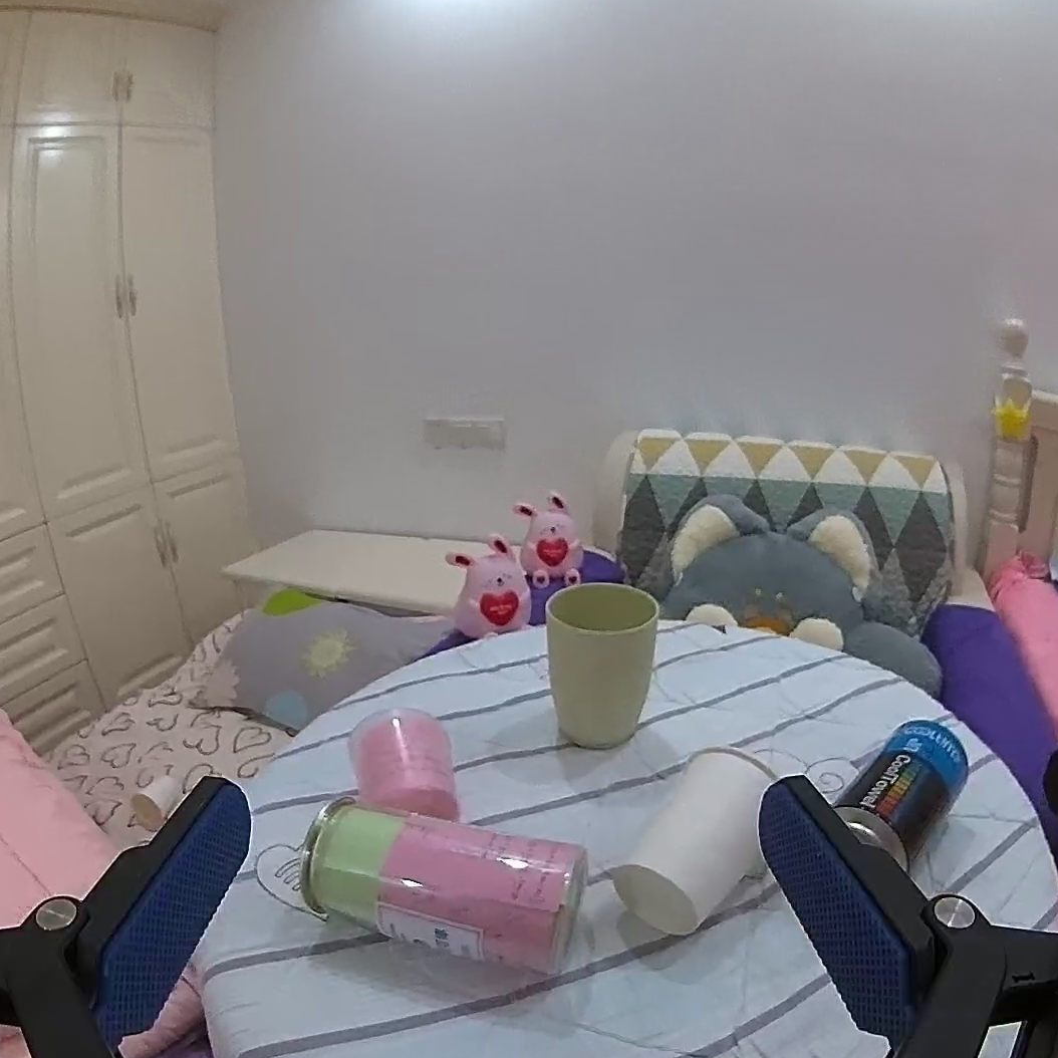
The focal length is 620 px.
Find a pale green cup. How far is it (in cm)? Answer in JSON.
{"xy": [600, 679], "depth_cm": 41.2}
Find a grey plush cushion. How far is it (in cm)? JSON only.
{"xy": [299, 651], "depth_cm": 127.3}
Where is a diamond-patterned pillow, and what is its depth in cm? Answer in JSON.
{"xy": [895, 493], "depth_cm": 97.4}
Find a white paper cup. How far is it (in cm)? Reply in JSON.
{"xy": [695, 851], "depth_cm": 27.2}
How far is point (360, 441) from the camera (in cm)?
177.0
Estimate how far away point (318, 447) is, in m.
1.868
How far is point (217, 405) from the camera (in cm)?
193.9
